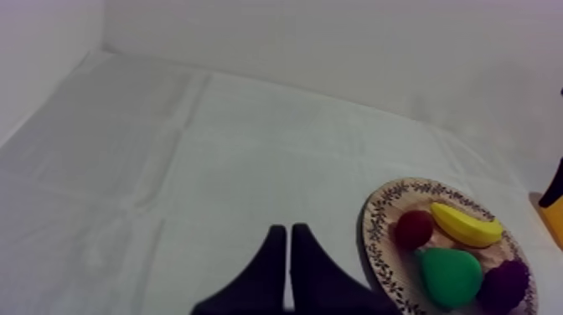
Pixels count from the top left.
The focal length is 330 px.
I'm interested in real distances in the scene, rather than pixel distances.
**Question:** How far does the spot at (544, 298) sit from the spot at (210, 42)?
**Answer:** 78.9cm

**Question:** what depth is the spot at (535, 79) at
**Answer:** 67.9cm

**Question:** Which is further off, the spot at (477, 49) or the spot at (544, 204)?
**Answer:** the spot at (477, 49)

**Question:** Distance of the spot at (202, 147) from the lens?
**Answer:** 45.1cm

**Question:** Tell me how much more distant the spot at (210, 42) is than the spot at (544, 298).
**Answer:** 26.7cm

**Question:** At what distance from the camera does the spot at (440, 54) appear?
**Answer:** 65.7cm

